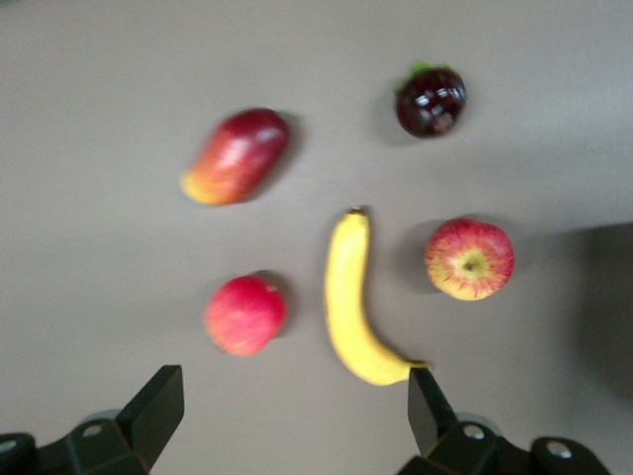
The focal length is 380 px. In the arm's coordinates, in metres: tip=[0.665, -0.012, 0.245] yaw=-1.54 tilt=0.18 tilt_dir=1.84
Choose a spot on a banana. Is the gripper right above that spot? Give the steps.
Banana: at (351, 308)
Where the gripper would land: (348, 276)
Offset right in the picture: about 0.003 m
Offset up in the picture: about -0.032 m
Picture right, in the arm's axes = (cos(yaw), sin(yaw)) = (cos(-1.54), sin(-1.54)) = (0.031, -1.000)
Picture up, in the arm's axes = (-sin(yaw), cos(yaw)) = (1.000, 0.031)
Move = offset right * picture right + offset up * picture up = 0.003 * (0.031, -1.000) + (-0.032) * (1.000, 0.031) = (-0.032, -0.004) m
Goal = tip + move = (0.665, -0.012) + (-0.032, -0.004) = (0.633, -0.016) m
Length of the move = sqrt((-0.032)^2 + (-0.004)^2) = 0.032 m
Lined up (within 0.02 m)? 0.032 >= 0.02, so no
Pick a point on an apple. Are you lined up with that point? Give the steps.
Apple: at (470, 260)
Where the gripper would land: (348, 276)
Offset right in the picture: about 0.107 m
Offset up in the picture: about 0.023 m
Picture right, in the arm's axes = (cos(yaw), sin(yaw)) = (cos(-1.54), sin(-1.54)) = (0.031, -1.000)
Picture up, in the arm's axes = (-sin(yaw), cos(yaw)) = (1.000, 0.031)
Move = offset right * picture right + offset up * picture up = 0.107 * (0.031, -1.000) + 0.023 * (1.000, 0.031) = (0.026, -0.106) m
Goal = tip + move = (0.665, -0.012) + (0.026, -0.106) = (0.691, -0.118) m
Length of the move = sqrt(0.026^2 + (-0.106)^2) = 0.109 m
Lined up (within 0.02 m)? 0.109 >= 0.02, so no
